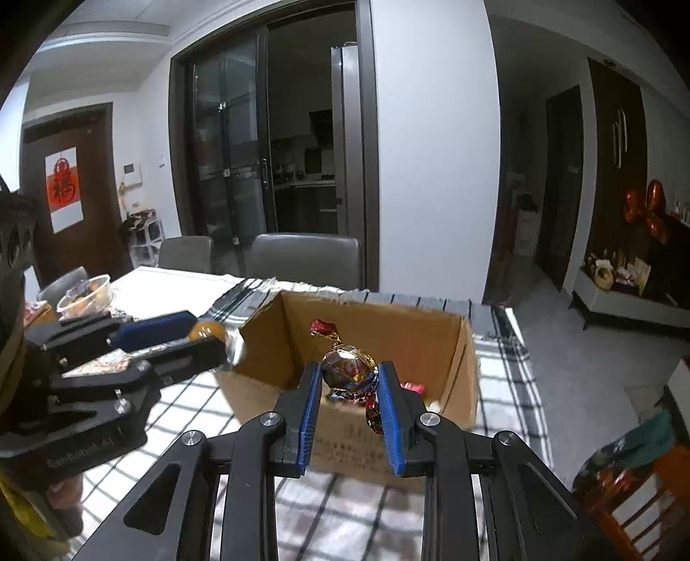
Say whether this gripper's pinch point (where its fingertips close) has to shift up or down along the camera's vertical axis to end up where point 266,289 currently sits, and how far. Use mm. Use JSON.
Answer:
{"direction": "up", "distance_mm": 57}

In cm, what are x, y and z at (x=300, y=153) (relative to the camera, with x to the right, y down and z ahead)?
(-70.3, -209.8, 343.5)

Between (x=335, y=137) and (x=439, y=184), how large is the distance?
71.7 cm

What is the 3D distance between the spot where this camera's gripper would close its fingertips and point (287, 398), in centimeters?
4.4

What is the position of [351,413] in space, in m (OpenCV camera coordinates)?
(0.002, 0.082, 0.176)

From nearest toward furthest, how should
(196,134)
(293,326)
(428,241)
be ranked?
(293,326) < (428,241) < (196,134)

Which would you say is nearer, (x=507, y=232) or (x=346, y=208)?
(x=346, y=208)

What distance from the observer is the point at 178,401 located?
348mm

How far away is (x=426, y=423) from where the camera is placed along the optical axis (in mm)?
75

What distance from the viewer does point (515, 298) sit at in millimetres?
1978

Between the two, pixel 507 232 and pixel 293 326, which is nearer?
pixel 293 326

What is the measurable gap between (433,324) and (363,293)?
1.196ft

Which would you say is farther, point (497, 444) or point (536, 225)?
point (536, 225)

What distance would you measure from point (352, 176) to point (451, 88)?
75.4cm

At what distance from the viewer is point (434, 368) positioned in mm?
316

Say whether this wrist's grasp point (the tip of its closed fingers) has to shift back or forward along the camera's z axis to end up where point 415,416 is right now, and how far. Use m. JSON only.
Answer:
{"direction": "back", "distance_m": 0.048}

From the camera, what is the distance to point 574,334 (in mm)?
1472

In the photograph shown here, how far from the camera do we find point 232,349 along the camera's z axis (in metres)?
0.136

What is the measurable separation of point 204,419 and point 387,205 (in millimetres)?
1224

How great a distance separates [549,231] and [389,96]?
252.3 cm

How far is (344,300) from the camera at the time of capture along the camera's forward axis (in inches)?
12.27

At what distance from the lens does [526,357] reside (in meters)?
0.401

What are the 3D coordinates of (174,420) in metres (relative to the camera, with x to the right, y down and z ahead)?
(-0.268, 0.190, 0.312)

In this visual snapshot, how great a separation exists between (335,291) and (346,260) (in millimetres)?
97

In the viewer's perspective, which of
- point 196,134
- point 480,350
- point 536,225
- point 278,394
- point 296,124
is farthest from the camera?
point 296,124

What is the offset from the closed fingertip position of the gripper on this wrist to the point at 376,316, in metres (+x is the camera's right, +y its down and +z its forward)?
(0.030, -0.014, 0.175)

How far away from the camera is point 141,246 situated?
1710 mm
